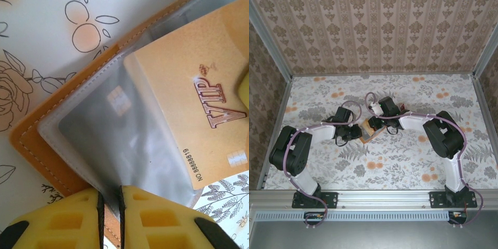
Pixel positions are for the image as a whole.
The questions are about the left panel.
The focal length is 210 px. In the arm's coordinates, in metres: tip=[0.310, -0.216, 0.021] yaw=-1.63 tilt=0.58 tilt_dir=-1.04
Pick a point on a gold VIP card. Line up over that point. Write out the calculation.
Gold VIP card: pixel (186, 81)
Where the gripper would land: (110, 196)
Error right in the picture: about 0.029 m
Error up in the picture: about 0.050 m
Picture right, in the arm's axes = (cos(yaw), sin(yaw)) = (cos(-1.63), sin(-1.63)) = (-0.059, -0.998)
Picture up, in the arm's axes = (-sin(yaw), cos(yaw)) = (0.998, -0.059)
Move = error right * picture right + error up * picture up = 0.029 * (-0.059, -0.998) + 0.050 * (0.998, -0.059) = (0.048, -0.032) m
New position = tip + move = (0.310, -0.216) + (0.048, -0.032) = (0.358, -0.248) m
Length of the move = sqrt(0.048^2 + (-0.032)^2) = 0.058 m
Lined up already (within 0.02 m)? 0.058 >= 0.02, so no
